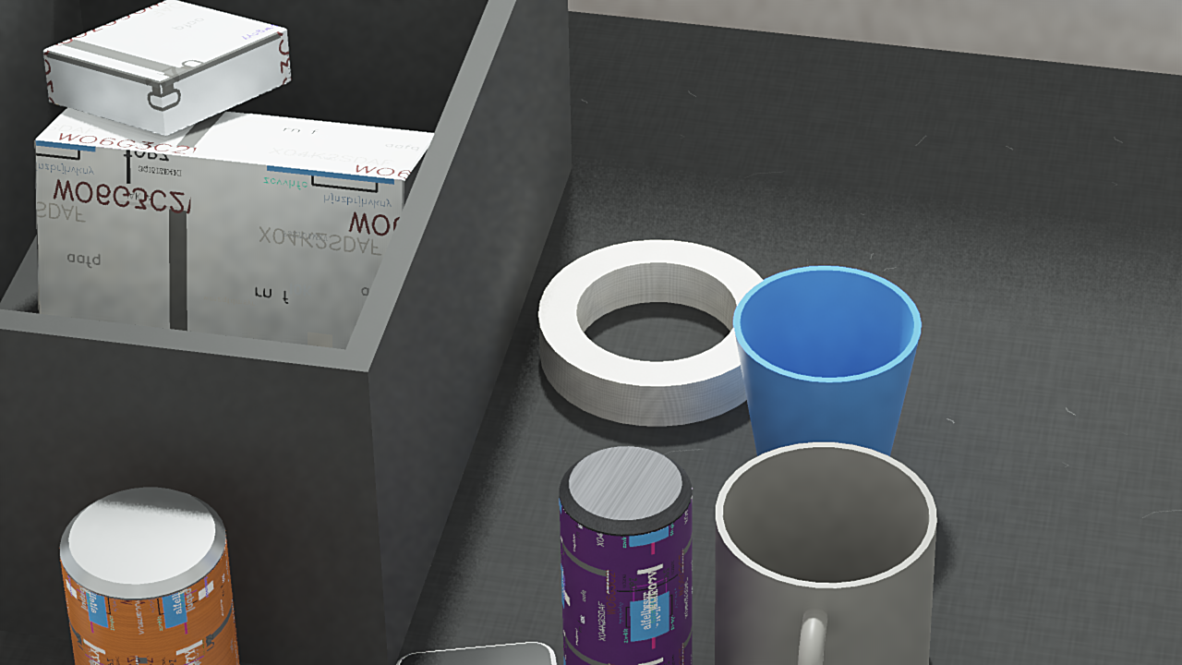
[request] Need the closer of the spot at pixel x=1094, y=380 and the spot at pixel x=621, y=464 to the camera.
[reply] spot at pixel x=621, y=464
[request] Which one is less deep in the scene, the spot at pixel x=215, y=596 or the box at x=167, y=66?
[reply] spot at pixel x=215, y=596
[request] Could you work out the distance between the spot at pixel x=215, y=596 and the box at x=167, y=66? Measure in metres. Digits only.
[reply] 0.34
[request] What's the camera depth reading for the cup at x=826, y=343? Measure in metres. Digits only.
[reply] 1.68
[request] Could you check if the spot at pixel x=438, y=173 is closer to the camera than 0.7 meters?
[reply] No.
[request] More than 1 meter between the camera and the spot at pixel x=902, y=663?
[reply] Yes.
